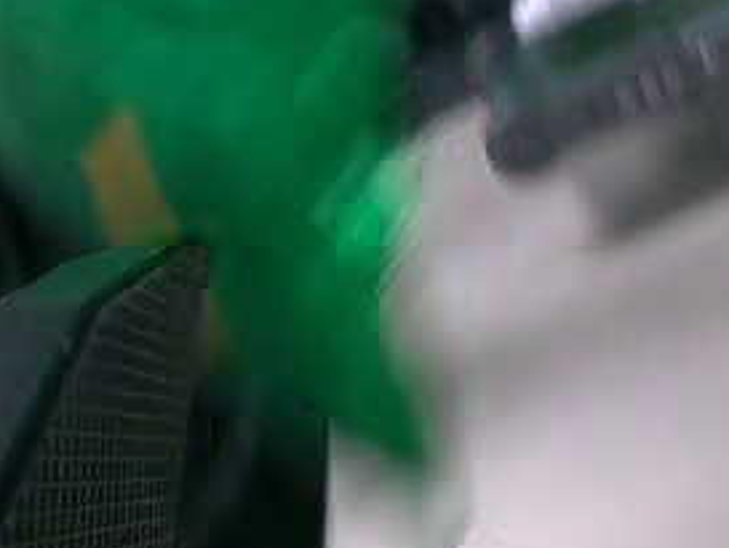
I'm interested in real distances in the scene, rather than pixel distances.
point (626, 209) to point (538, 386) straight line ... 117 mm.
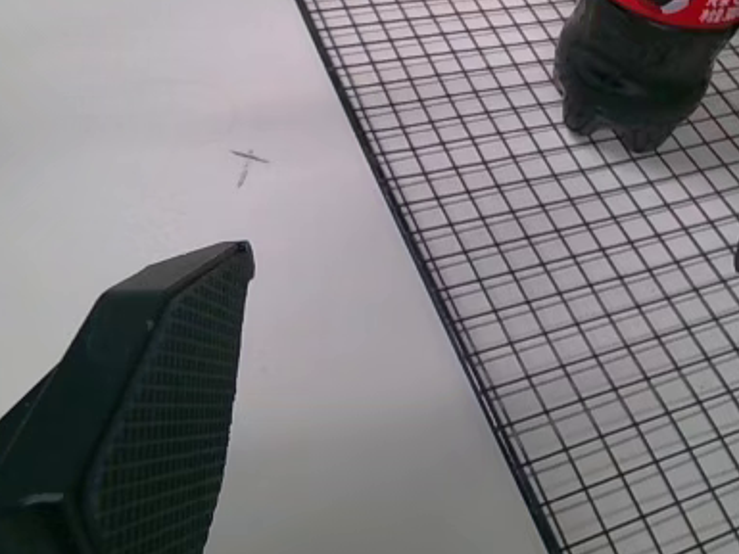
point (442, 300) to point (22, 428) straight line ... 199 mm.
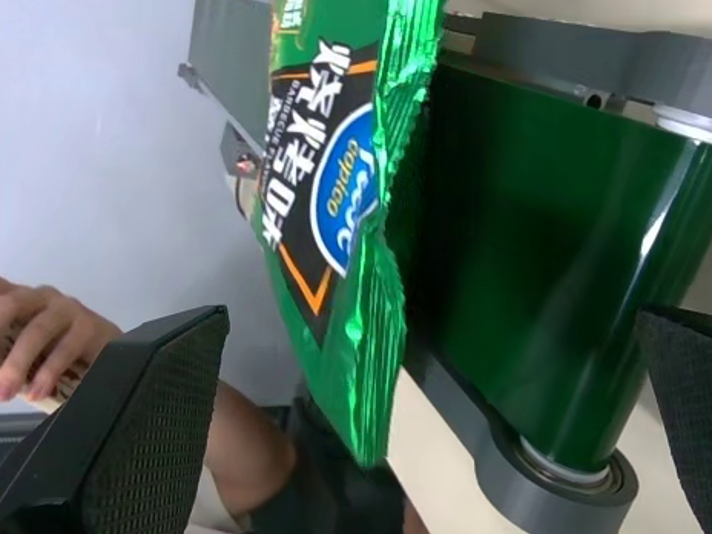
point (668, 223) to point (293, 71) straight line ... 124 mm.
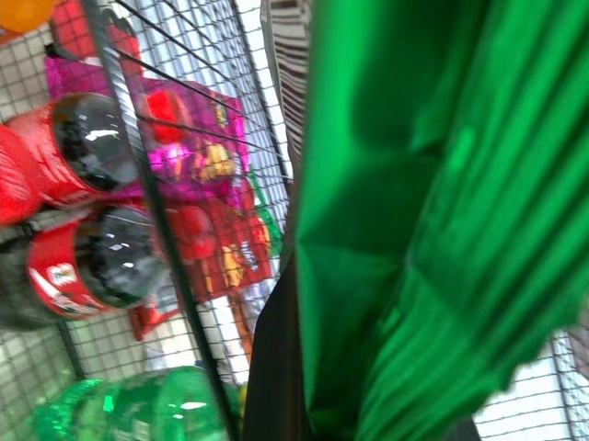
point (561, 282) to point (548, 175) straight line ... 15 mm.
